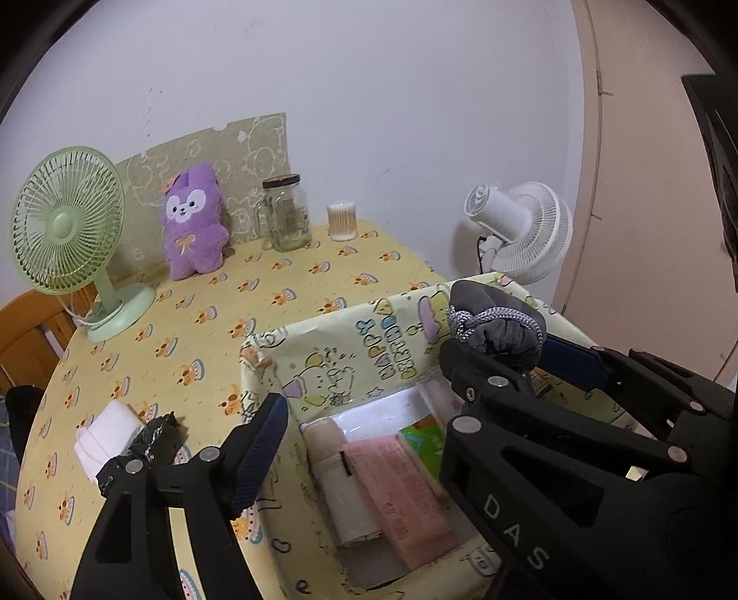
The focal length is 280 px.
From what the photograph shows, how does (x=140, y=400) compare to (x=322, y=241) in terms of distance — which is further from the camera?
(x=322, y=241)

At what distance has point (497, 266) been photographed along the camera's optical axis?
663 millimetres

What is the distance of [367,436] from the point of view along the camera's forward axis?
0.637 ft

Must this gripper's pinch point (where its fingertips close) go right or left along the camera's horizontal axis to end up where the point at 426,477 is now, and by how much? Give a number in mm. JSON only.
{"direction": "right", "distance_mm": 33}

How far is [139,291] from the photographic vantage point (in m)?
0.397

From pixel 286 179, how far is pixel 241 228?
0.612ft

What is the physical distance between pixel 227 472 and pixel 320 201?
2.034 feet

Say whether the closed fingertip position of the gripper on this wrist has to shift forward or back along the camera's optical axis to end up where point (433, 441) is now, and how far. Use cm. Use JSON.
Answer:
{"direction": "forward", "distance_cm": 3.5}

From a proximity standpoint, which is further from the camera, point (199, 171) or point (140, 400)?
point (199, 171)

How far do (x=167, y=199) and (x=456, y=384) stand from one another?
1.931ft

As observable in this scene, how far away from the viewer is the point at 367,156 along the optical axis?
569 millimetres

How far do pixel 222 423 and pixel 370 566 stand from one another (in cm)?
17.0

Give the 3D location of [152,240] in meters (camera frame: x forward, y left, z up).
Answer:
(0.474, 0.490, 0.185)

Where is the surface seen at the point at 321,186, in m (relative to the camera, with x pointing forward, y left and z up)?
(0.576, 0.112, 0.304)

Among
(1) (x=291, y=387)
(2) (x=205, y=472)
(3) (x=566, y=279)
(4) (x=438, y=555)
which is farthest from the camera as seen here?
(3) (x=566, y=279)

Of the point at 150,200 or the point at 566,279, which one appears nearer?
the point at 150,200

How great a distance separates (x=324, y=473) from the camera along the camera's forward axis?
166 mm

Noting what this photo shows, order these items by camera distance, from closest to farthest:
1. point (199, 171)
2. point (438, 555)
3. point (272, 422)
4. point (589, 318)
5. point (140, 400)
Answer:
point (272, 422) → point (438, 555) → point (140, 400) → point (199, 171) → point (589, 318)

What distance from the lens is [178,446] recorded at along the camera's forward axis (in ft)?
0.618

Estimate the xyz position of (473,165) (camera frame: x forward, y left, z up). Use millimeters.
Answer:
(669, -282, 438)

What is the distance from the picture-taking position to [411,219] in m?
0.703

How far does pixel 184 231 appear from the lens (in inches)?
16.40

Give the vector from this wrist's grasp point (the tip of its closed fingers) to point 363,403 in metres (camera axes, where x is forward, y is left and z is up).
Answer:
(0.079, 0.006, -0.026)

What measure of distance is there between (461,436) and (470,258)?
0.877 m

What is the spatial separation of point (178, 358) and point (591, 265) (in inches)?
50.04

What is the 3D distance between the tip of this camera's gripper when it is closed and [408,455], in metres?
0.064

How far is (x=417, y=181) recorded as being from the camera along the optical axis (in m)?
0.646
